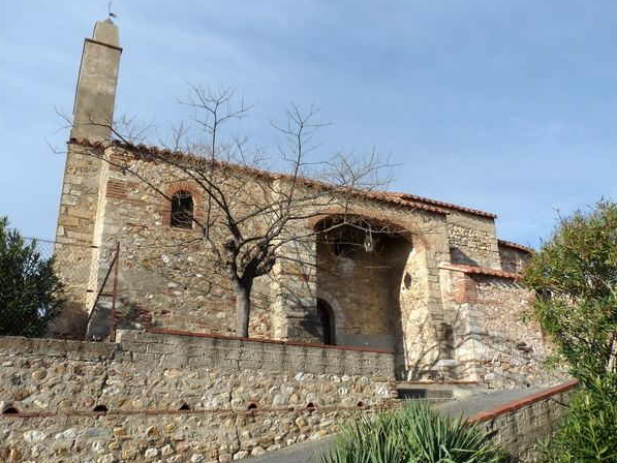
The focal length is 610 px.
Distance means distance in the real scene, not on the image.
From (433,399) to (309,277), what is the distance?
3809 millimetres

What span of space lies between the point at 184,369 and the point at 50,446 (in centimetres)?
209

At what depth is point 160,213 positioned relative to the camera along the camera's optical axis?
526 inches

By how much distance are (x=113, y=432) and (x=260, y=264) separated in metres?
4.58

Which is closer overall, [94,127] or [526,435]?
[526,435]

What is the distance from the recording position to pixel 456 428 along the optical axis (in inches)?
290

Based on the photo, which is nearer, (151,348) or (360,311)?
(151,348)

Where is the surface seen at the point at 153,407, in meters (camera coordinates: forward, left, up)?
(8.63, 2.19, -2.49)

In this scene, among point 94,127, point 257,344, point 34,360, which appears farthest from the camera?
point 94,127

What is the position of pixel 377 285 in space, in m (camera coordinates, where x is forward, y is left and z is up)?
(16.92, -1.92, -1.50)

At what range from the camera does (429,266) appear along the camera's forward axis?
1562 cm

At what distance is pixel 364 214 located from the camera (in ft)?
49.8

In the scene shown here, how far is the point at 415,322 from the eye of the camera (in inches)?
617

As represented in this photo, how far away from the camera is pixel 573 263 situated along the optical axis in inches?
353

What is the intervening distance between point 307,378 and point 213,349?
5.61 feet

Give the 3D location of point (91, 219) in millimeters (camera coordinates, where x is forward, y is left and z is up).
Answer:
(14311, 5107, 279)

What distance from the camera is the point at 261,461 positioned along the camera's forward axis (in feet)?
28.5

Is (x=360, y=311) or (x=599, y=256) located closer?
(x=599, y=256)

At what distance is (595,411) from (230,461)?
16.2 ft

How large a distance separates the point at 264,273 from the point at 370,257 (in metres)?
5.73

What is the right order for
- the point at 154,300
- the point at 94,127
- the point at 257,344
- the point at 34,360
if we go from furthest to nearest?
the point at 94,127 > the point at 154,300 > the point at 257,344 > the point at 34,360

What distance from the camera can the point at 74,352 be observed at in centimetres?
836

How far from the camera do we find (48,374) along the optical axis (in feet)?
26.5
